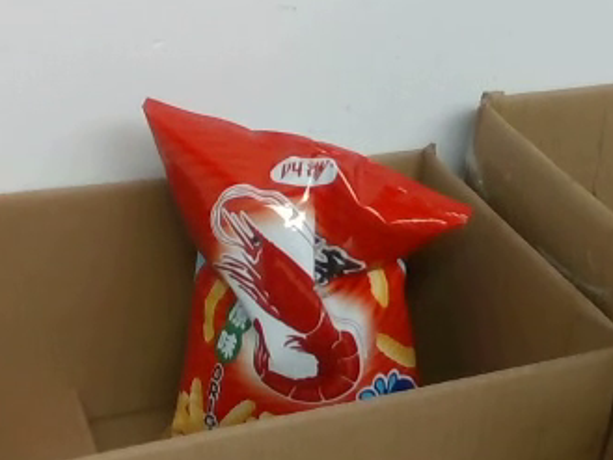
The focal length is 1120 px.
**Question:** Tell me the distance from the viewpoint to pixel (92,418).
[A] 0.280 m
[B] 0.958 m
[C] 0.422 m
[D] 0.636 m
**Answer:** D

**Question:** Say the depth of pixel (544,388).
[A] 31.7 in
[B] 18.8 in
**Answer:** B

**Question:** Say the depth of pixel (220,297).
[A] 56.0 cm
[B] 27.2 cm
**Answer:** A

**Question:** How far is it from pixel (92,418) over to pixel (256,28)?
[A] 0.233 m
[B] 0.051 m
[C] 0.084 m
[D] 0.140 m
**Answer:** A

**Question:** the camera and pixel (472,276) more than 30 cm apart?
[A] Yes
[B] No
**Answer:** A

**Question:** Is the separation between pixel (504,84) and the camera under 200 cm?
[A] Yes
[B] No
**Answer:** A

